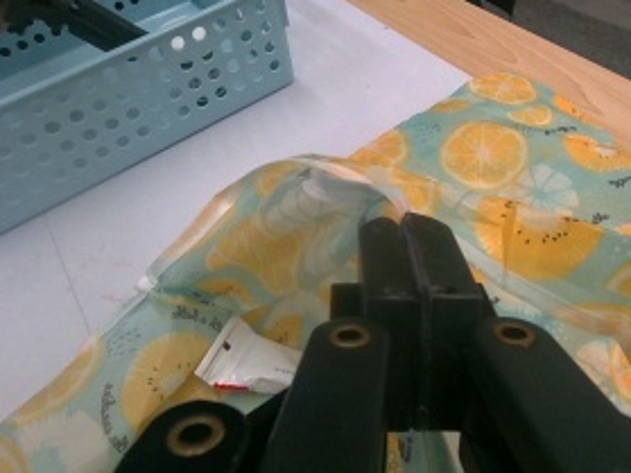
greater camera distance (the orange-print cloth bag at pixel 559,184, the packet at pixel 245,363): the orange-print cloth bag
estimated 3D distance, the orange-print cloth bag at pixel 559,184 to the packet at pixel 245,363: 0.196 m
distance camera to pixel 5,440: 0.203 m
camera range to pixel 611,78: 0.351 m
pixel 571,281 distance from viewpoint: 0.215 m
